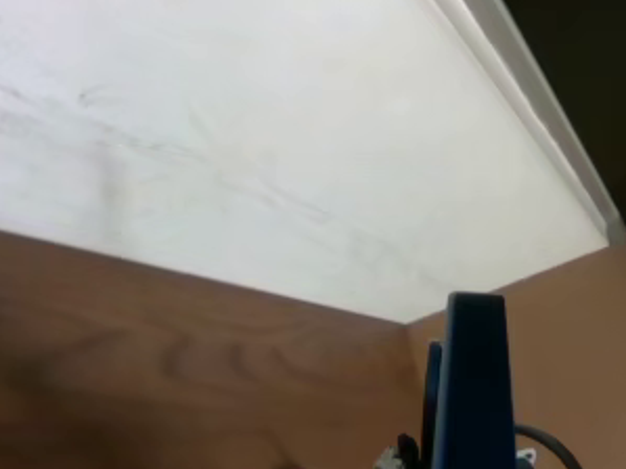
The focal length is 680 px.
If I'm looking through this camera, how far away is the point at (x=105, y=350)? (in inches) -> around 22.8 in
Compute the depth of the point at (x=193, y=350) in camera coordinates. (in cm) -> around 66.5 cm
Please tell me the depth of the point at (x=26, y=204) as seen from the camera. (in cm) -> around 51.8 cm
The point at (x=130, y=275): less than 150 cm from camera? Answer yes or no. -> yes
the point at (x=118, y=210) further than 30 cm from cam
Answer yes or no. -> yes
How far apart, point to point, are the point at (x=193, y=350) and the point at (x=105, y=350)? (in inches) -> around 4.0 in
